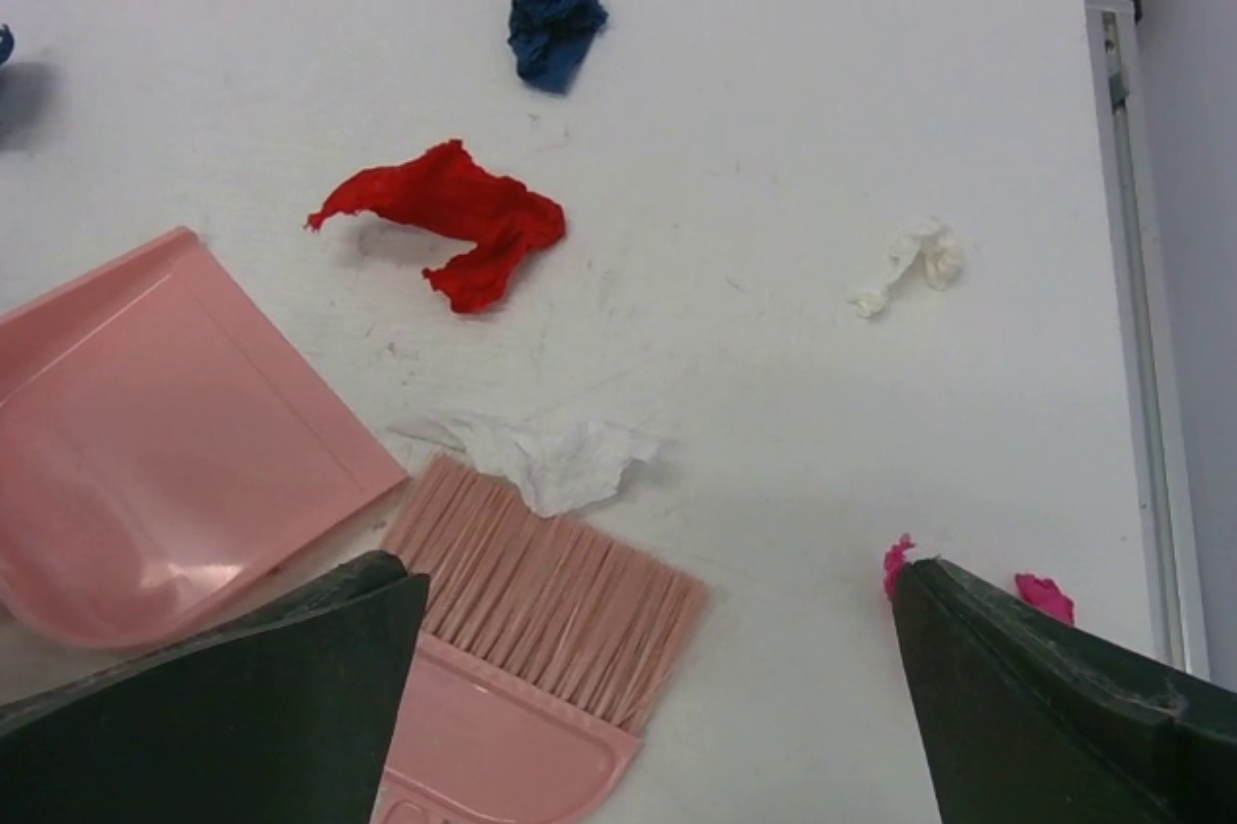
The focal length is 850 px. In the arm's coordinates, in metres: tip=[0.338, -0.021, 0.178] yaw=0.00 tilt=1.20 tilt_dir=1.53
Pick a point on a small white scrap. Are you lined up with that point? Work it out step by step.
Small white scrap: pixel (928, 243)
Spot straight below the gripper: (619, 667)
Gap right in the picture ≈ 0.129 m
Gap up in the picture ≈ 0.178 m
Picture right, in the arm's axes = (cos(yaw), sin(yaw)) = (cos(0.00), sin(0.00)) = (1.000, 0.000)
Picture up, in the arm's axes = (-sin(yaw), cos(yaw)) = (0.000, 1.000)
Move = gap right × picture right + gap up × picture up = 0.129 × (1.000, 0.000) + 0.178 × (0.000, 1.000) = (0.129, 0.178) m
Target = tip + move = (0.338, -0.021) + (0.129, 0.178) = (0.467, 0.157) m
Distance to move = √(0.129² + 0.178²) = 0.220 m
Lined up (within 0.02 m)? 0.220 ≥ 0.02, so no
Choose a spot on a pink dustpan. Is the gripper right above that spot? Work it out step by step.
Pink dustpan: pixel (132, 449)
Spot straight below the gripper: (619, 667)
Gap right in the picture ≈ -0.188 m
Gap up in the picture ≈ 0.080 m
Picture right, in the arm's axes = (cos(yaw), sin(yaw)) = (cos(0.00), sin(0.00)) = (1.000, 0.000)
Picture up, in the arm's axes = (-sin(yaw), cos(yaw)) = (0.000, 1.000)
Move = gap right × picture right + gap up × picture up = -0.188 × (1.000, 0.000) + 0.080 × (0.000, 1.000) = (-0.188, 0.080) m
Target = tip + move = (0.338, -0.021) + (-0.188, 0.080) = (0.150, 0.059) m
Distance to move = √((-0.188)² + 0.080²) = 0.204 m
Lined up (within 0.02 m)? 0.204 ≥ 0.02, so no
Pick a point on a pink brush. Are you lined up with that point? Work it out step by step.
Pink brush: pixel (558, 621)
Spot straight below the gripper: (619, 667)
Gap right in the picture ≈ -0.023 m
Gap up in the picture ≈ 0.017 m
Picture right, in the arm's axes = (cos(yaw), sin(yaw)) = (cos(0.00), sin(0.00)) = (1.000, 0.000)
Picture up, in the arm's axes = (-sin(yaw), cos(yaw)) = (0.000, 1.000)
Move = gap right × picture right + gap up × picture up = -0.023 × (1.000, 0.000) + 0.017 × (0.000, 1.000) = (-0.023, 0.017) m
Target = tip + move = (0.338, -0.021) + (-0.023, 0.017) = (0.315, -0.004) m
Distance to move = √((-0.023)² + 0.017²) = 0.029 m
Lined up (within 0.02 m)? 0.029 ≥ 0.02, so no
